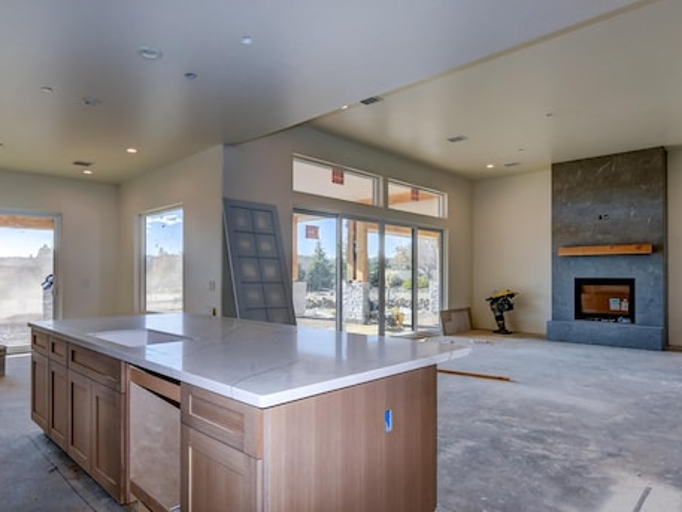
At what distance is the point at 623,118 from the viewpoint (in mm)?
6399

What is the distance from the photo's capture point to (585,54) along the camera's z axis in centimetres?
438

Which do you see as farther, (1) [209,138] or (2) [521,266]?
(2) [521,266]

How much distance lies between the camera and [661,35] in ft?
13.3

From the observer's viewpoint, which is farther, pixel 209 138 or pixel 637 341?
pixel 637 341

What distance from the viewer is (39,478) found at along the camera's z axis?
2705mm

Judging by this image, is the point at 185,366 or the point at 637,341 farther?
the point at 637,341

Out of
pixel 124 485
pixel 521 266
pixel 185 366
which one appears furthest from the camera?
pixel 521 266

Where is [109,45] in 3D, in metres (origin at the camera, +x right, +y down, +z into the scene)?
(-1.64, -1.49, 3.13)

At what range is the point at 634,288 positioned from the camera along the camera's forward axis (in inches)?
323

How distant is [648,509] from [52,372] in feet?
12.2

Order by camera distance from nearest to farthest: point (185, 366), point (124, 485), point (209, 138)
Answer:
point (185, 366) < point (124, 485) < point (209, 138)

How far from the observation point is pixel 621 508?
2.60m

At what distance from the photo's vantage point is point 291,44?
315 centimetres

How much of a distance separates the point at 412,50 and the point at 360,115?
2.81 m

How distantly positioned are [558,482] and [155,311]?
20.2 ft

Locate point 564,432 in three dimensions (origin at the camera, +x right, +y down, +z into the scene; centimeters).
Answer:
(178, 141, 378)

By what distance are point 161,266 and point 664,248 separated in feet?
27.5

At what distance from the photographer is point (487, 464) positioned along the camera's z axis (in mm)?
3114

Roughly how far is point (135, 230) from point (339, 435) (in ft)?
22.5

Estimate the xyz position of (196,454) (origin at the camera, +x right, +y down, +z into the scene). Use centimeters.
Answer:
(-56, 77, 173)

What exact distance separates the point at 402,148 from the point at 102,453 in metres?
6.51

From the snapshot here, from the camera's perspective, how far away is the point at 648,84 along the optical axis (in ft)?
17.0
